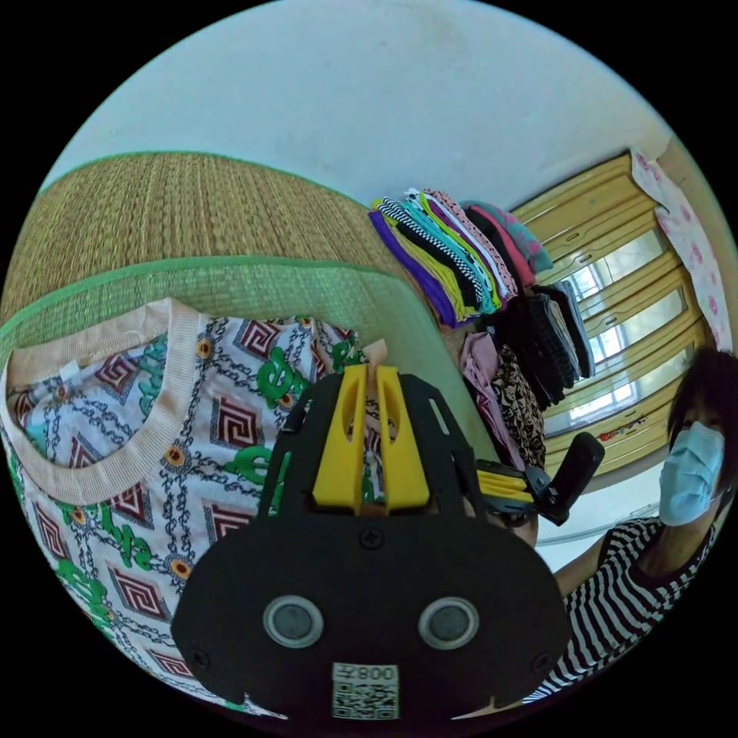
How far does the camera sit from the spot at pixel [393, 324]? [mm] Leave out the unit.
411
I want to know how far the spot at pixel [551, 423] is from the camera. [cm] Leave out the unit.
131.3
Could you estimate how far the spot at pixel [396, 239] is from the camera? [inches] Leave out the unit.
21.5
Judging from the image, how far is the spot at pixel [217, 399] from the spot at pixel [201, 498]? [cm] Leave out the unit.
8.6
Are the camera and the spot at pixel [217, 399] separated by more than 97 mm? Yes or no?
Yes
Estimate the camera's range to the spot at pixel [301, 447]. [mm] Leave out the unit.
76
